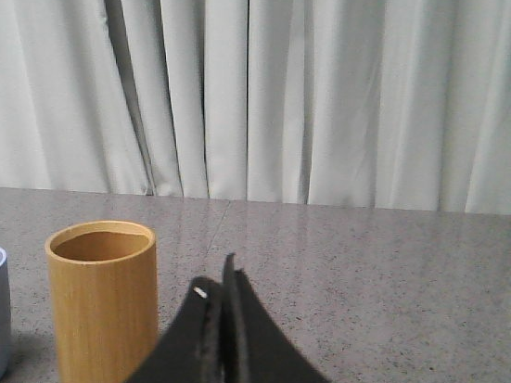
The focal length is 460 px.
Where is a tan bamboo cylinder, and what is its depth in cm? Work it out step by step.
Position in the image: (89, 279)
Edge pixels: (54, 321), (157, 310)
Apparent size = √((157 - 54)² + (321 - 310)²) = 104 px
Real size ≈ 7.5 cm
Distance = focal length × real size / apparent size = 460 × 7.5 / 104 = 33.2 cm
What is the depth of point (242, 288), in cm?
10.4
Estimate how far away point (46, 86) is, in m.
0.829
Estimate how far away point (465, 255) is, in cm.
61.5
